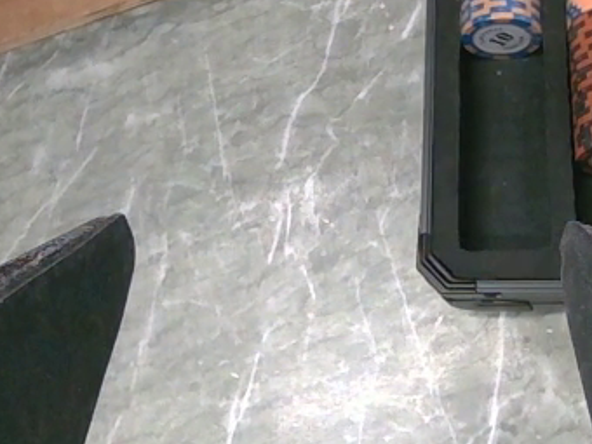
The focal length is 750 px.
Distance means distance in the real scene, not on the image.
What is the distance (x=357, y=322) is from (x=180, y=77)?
0.19m

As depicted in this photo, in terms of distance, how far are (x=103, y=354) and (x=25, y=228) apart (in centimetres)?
37.2

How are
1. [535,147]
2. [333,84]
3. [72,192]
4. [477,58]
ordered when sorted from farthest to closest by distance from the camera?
[72,192]
[333,84]
[477,58]
[535,147]

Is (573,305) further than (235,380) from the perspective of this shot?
No

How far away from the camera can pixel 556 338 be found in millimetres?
368

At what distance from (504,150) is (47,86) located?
31.1 centimetres

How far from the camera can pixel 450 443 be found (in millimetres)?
376

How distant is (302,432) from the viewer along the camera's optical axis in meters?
0.40

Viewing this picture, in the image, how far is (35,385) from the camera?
0.12 metres

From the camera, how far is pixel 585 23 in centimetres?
32.2

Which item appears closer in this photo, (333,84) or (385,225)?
(385,225)

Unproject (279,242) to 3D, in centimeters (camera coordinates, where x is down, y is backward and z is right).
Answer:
(1.1, -43.0, -0.8)

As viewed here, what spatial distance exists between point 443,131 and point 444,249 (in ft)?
0.19

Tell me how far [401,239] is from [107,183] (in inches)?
7.48

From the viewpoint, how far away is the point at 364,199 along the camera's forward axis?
0.42 metres

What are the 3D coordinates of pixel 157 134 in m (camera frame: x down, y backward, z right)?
(-0.054, -0.473, -0.084)

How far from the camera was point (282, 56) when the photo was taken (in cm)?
45.4

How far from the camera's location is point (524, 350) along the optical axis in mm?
372

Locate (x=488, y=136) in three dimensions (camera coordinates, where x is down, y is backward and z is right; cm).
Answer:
(-4.2, -36.1, 9.5)

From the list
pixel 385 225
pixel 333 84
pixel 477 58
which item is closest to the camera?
pixel 477 58

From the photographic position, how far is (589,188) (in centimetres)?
33.4

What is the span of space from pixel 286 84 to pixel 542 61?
0.517 ft

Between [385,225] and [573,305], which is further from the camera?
[385,225]
